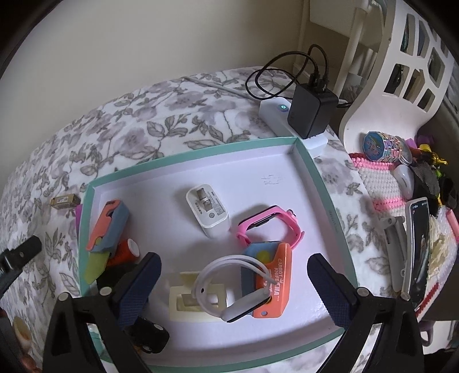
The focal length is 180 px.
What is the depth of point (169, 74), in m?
0.351
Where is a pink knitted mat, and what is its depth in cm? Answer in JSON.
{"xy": [381, 178], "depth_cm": 23.7}
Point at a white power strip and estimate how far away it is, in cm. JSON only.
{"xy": [275, 115], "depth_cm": 23.1}
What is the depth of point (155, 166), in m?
0.202
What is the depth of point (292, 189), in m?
0.207
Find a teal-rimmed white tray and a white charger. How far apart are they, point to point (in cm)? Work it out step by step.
Teal-rimmed white tray: at (315, 178), depth ≈ 18.9 cm
White charger: at (208, 217), depth ≈ 14.9 cm
Gap across the image ≈ 12.5 cm
Depth gap = 18.9 - 14.9 = 4.0 cm
Total distance = sqrt(gap across the image^2 + depth gap^2) = sqrt(12.5^2 + 4.0^2) = 13.1 cm
